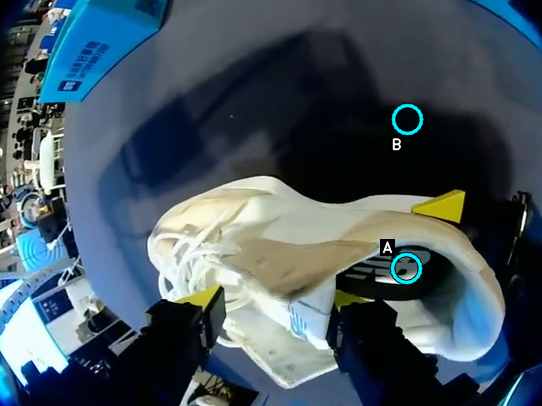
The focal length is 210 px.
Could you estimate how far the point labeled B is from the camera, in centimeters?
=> Approx. 13.1 cm.
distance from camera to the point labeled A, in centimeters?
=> Approx. 11.7 cm.
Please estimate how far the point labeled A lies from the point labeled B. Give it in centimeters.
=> Approx. 11.6 cm.
